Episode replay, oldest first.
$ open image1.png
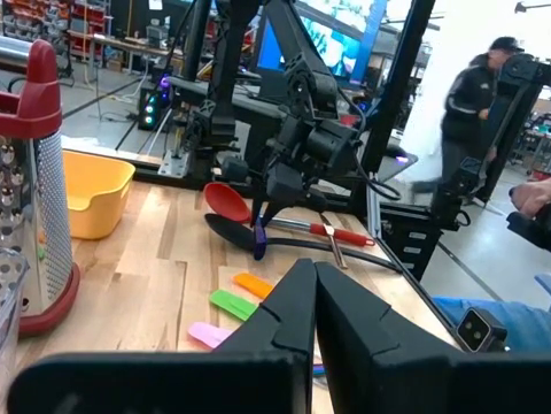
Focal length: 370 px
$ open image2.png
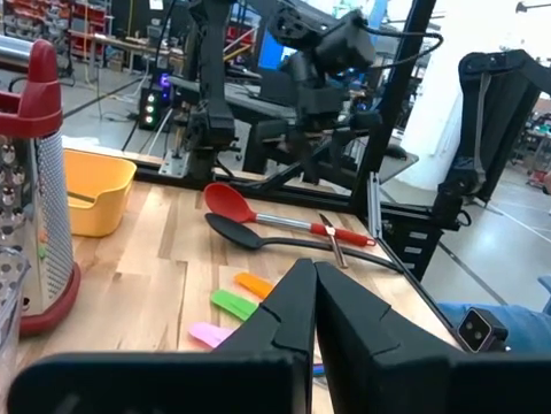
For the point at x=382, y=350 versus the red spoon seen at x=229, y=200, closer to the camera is the point at x=382, y=350.
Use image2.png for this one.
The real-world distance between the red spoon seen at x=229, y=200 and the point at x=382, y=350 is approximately 0.495 m.
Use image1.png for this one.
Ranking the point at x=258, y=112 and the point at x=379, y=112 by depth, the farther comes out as the point at x=379, y=112.
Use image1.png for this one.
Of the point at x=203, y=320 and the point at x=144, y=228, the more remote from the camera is the point at x=144, y=228.
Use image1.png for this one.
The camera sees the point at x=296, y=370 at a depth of 0.036 m.
